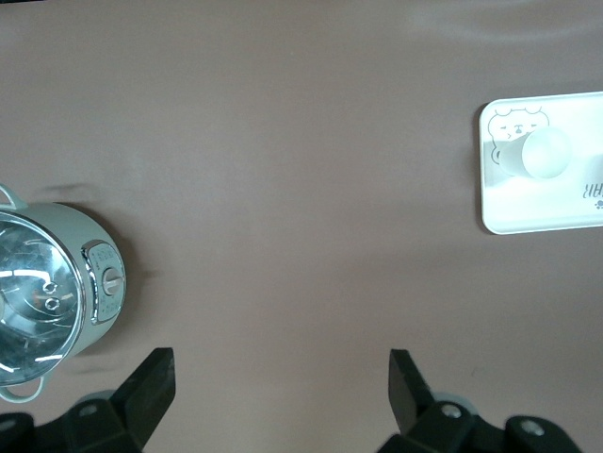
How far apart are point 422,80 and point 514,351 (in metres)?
0.496

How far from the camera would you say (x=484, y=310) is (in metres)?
0.634

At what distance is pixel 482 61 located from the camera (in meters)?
0.592

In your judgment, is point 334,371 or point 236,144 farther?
point 334,371

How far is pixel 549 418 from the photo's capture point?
2.154 feet

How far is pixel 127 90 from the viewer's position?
58.4 cm

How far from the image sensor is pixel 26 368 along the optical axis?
0.491 metres

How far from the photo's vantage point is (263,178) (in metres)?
0.604

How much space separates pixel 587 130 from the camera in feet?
1.986

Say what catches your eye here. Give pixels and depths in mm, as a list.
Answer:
- cup (540, 153): 521 mm
- tray (529, 211): 616 mm

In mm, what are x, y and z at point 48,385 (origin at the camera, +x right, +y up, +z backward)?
(-447, -270, -632)

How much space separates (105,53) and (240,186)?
0.300 metres

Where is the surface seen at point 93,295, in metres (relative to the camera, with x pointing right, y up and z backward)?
(-0.291, -0.090, -0.500)

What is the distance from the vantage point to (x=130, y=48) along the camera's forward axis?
0.578 meters

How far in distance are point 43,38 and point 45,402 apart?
2.000 ft

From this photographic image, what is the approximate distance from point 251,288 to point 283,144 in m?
0.246
